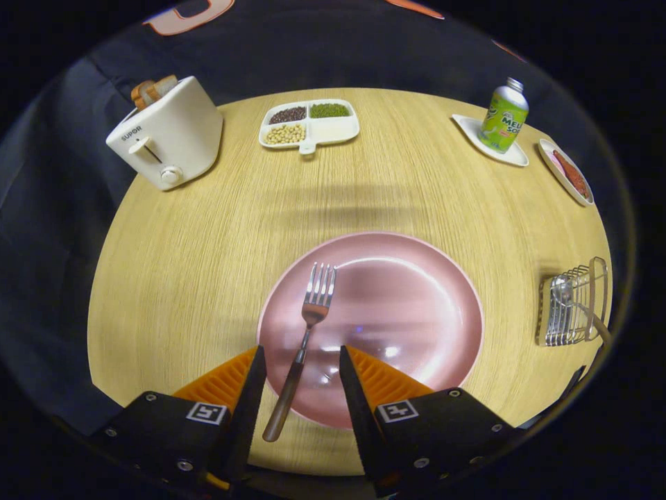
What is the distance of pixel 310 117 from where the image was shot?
33.3cm

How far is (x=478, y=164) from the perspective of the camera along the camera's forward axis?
0.282m

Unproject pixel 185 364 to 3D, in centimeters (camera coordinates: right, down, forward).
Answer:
(-17.3, 15.9, 19.8)

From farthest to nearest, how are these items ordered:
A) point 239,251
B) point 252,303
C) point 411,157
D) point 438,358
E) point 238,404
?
point 411,157 > point 239,251 > point 252,303 > point 438,358 > point 238,404

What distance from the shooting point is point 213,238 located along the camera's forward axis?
0.266m

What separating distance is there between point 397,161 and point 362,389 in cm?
31.0

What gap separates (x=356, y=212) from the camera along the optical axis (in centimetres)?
26.6

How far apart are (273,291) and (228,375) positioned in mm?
106

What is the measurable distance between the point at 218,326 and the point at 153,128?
302 millimetres

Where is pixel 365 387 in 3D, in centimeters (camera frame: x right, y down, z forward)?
(1.8, 7.4, 8.9)

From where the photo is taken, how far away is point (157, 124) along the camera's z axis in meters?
0.179

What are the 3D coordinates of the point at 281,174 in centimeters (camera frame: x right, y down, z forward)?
(-7.1, -12.4, 30.2)

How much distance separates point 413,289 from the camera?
0.215 metres

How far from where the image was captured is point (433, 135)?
315 millimetres

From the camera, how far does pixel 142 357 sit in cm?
19.9

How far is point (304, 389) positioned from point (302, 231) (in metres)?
0.195

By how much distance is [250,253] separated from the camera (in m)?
0.255

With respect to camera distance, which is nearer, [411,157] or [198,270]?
[198,270]

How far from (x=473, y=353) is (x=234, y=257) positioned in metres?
0.289

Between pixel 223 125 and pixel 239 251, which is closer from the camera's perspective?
pixel 239 251

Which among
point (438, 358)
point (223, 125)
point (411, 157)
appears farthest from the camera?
point (223, 125)

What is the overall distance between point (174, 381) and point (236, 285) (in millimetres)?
178

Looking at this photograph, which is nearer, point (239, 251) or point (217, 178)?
point (239, 251)
